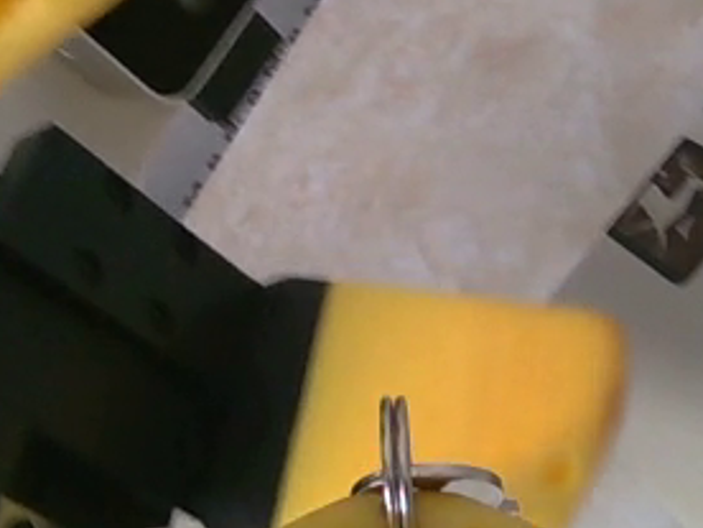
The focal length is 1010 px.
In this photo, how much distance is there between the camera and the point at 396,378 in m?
0.153

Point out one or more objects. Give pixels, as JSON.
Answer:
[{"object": "thin silver wire ring", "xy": [403, 462]}]

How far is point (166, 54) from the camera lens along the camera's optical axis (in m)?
0.183

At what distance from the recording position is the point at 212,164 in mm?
770

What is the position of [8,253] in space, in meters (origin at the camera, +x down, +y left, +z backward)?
(-0.002, 0.051, -0.151)

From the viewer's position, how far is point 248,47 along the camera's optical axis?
7.64 inches

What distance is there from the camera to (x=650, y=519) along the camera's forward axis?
0.351 meters

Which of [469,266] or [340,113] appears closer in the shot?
[469,266]

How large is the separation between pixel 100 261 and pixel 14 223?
0.054 feet

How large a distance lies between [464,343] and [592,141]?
1.085ft

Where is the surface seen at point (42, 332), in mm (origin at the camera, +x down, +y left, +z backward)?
(10, 47, -156)

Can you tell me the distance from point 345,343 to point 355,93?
0.467 metres

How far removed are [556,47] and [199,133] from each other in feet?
1.112

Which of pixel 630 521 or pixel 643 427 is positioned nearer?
pixel 643 427

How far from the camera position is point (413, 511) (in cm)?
8.7

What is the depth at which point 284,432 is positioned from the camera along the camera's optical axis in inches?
6.48

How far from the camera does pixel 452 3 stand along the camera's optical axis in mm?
591

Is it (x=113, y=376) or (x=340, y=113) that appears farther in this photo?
(x=340, y=113)
